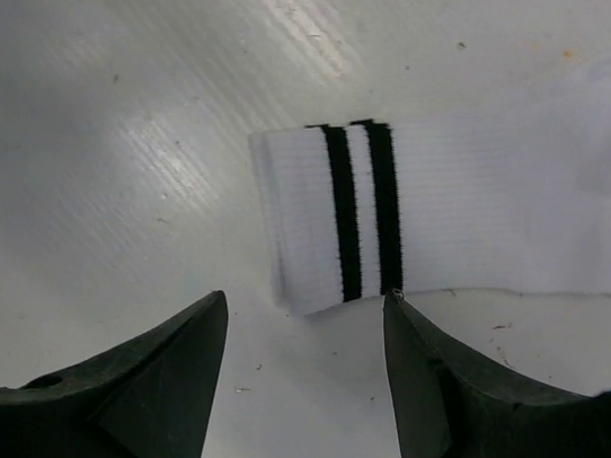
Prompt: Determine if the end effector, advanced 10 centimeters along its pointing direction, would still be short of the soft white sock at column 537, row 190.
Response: no

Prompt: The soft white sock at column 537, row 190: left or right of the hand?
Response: right

